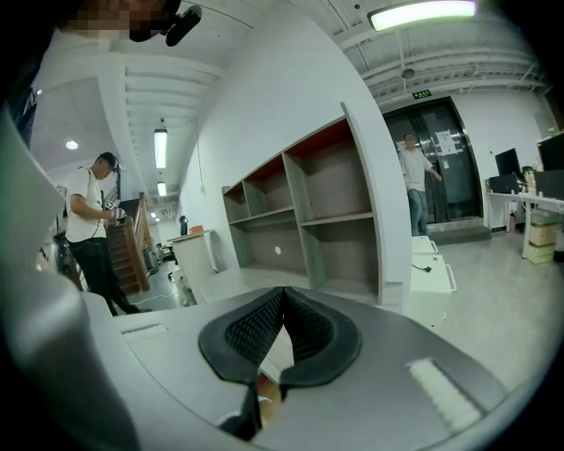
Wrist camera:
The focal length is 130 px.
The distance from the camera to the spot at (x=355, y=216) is 33 cm.
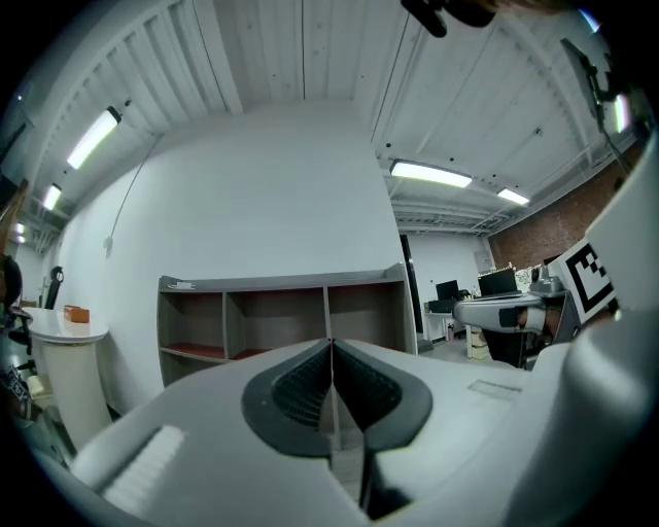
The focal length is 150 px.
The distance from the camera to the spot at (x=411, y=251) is 353 cm.
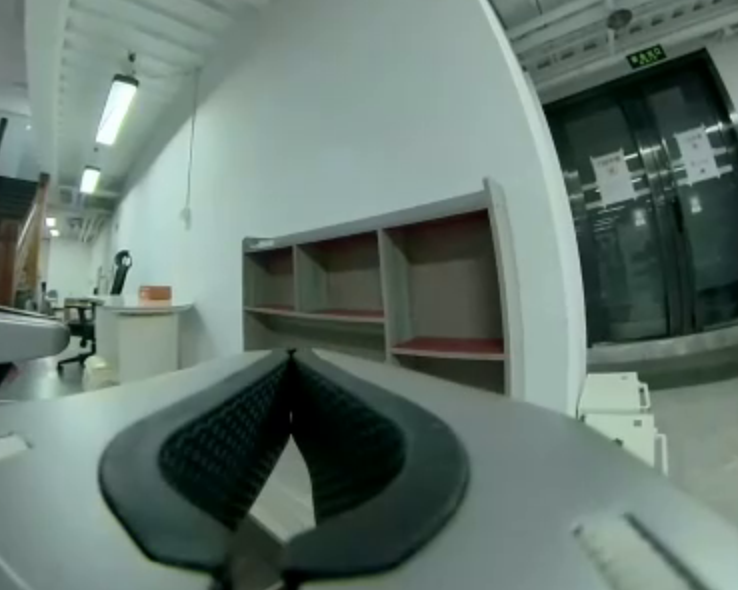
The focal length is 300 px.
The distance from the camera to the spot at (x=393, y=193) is 81 cm.
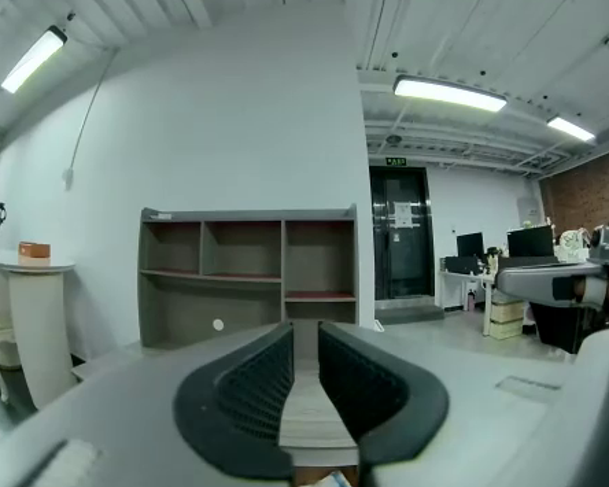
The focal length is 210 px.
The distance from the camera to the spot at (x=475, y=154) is 302 cm.
